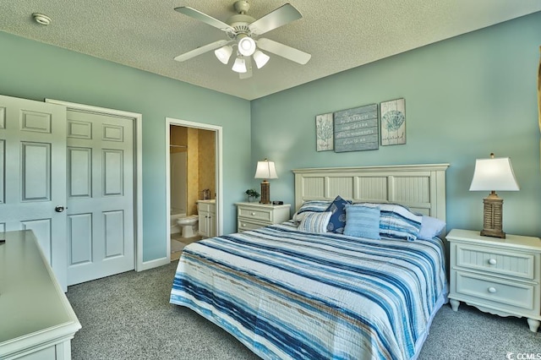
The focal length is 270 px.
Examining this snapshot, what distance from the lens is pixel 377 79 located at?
323 centimetres

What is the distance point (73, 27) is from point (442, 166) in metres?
3.77

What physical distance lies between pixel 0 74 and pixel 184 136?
11.6 ft

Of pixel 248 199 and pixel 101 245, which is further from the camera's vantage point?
pixel 248 199

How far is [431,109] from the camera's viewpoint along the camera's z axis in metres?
2.84

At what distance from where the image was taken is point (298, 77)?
3689 mm

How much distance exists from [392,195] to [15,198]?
12.3 feet

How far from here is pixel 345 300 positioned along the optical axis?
1345 millimetres

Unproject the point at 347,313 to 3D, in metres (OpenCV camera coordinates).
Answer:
(0.38, 0.65, 1.30)

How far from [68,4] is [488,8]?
11.2 feet

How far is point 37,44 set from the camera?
107 inches

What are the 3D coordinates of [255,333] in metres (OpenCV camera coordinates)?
(-0.09, 0.96, 1.67)

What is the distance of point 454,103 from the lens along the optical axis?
2.70 metres

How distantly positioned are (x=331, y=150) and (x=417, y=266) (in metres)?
2.16

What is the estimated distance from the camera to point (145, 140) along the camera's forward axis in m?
3.49

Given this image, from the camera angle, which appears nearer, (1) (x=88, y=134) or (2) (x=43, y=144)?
(2) (x=43, y=144)

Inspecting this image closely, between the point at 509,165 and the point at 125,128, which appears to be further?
the point at 125,128

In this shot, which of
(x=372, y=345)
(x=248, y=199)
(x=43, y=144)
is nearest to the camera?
(x=372, y=345)

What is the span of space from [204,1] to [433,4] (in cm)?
183

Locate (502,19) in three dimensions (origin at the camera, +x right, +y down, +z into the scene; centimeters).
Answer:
(208, -143, 238)

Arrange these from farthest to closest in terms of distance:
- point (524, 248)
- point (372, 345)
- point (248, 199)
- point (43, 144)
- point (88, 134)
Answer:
1. point (248, 199)
2. point (88, 134)
3. point (43, 144)
4. point (524, 248)
5. point (372, 345)

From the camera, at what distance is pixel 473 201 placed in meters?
2.60

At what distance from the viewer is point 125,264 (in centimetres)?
336
